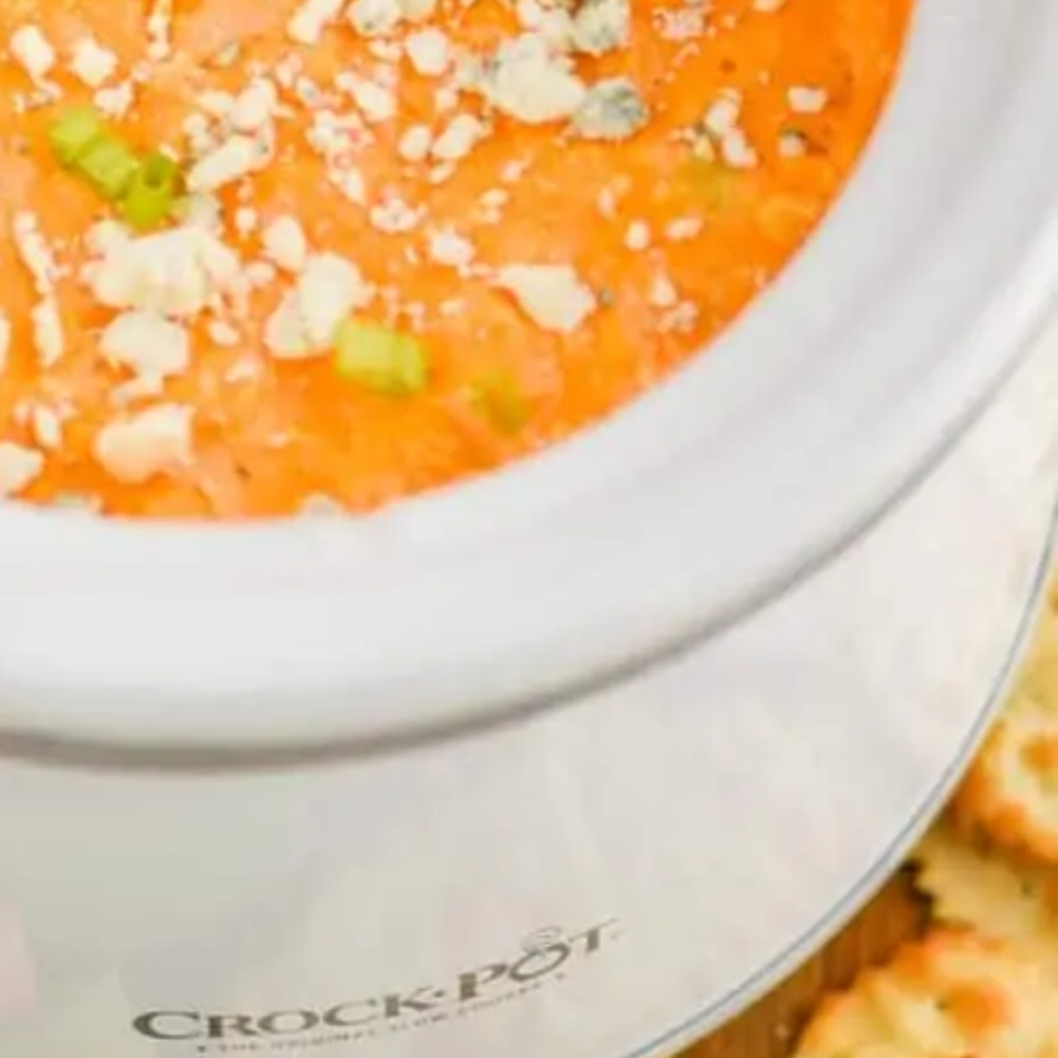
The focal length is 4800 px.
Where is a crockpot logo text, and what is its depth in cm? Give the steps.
Location: (386, 1005)
Edge pixels: (140, 1033), (616, 933)
Size in the image = √((616 − 140)² + (1033 − 933)²) = 486 px
True size ≈ 5.2 cm
Distance = focal length × true size ÷ size in the image = 4800 × 5.2 ÷ 486 = 51.4 cm
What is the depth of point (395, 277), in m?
0.50
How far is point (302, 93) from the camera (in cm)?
51.4
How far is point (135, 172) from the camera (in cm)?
50.8
